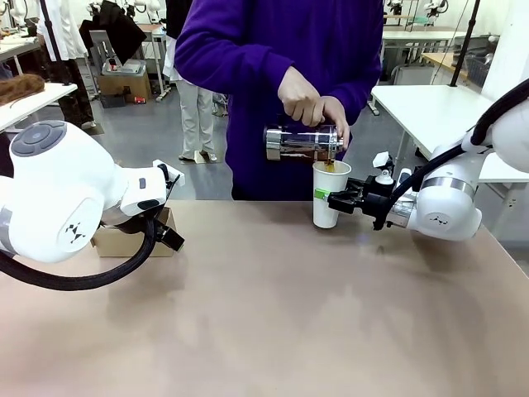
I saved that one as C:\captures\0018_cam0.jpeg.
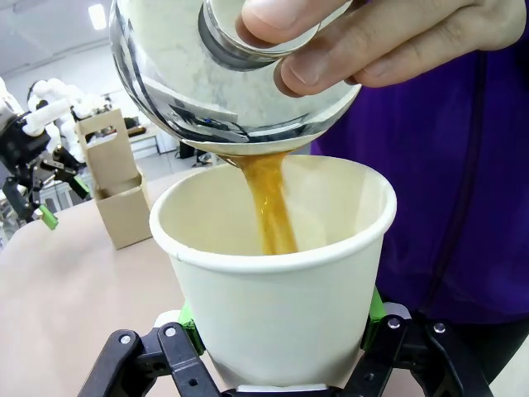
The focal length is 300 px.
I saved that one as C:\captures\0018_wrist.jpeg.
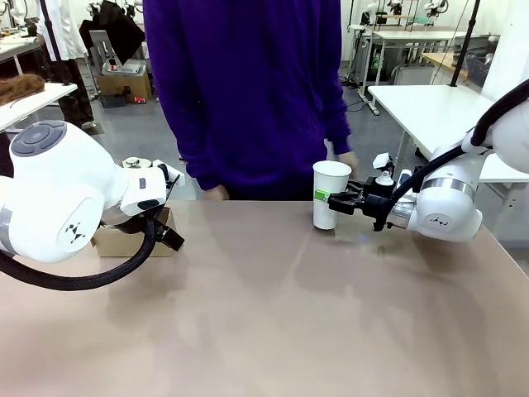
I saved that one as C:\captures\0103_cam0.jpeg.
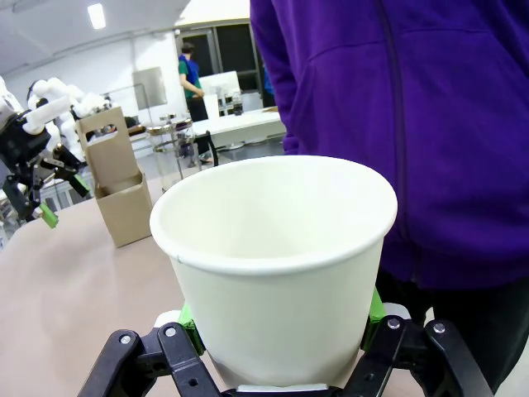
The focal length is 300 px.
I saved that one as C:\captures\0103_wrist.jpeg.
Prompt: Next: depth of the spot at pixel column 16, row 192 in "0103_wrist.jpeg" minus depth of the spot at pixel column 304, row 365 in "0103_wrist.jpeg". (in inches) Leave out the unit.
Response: 9.3

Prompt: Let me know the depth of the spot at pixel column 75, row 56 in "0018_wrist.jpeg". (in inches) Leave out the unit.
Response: 185.0

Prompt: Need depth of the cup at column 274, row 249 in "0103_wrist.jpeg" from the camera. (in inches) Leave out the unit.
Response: 5.6

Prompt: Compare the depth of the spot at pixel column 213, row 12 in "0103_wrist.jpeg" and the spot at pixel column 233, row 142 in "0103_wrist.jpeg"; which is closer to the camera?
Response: spot at pixel column 233, row 142 in "0103_wrist.jpeg"

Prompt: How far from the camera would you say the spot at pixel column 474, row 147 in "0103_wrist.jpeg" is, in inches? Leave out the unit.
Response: 7.4

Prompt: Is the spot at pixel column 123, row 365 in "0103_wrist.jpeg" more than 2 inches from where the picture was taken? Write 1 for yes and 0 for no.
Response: 1

